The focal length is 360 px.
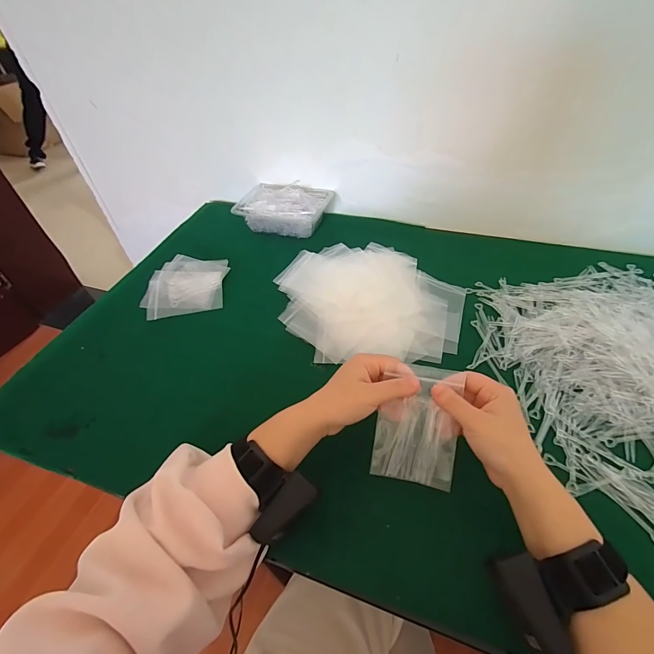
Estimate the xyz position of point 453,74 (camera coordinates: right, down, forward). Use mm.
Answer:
(202, -403, 578)

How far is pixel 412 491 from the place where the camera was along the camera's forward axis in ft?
1.560

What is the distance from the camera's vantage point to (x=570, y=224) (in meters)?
0.614

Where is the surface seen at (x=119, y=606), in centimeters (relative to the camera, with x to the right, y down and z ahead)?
(-14.9, 20.1, 26.0)

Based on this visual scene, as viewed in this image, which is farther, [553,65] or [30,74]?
[30,74]

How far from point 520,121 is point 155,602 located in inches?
29.59

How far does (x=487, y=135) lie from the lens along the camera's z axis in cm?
59.9

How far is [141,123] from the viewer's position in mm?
789

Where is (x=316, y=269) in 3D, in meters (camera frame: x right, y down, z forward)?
(-0.016, -0.092, 0.574)

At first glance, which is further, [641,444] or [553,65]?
[553,65]

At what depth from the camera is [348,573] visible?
0.452 m

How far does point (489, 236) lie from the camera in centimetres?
66.2

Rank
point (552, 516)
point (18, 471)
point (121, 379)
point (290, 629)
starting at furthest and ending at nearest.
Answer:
1. point (18, 471)
2. point (121, 379)
3. point (290, 629)
4. point (552, 516)

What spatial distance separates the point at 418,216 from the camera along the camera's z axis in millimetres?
706

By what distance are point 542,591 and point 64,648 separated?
1.104 feet

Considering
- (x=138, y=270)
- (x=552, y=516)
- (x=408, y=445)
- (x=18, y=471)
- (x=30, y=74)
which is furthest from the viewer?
(x=18, y=471)

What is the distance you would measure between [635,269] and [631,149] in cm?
18.5

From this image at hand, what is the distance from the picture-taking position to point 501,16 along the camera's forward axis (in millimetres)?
530

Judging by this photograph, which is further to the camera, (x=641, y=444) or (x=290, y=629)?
(x=290, y=629)

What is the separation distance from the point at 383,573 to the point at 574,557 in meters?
0.245

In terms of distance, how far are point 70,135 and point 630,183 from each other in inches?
43.69

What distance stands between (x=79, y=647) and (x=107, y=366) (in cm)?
34.5

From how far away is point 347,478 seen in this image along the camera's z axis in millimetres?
494
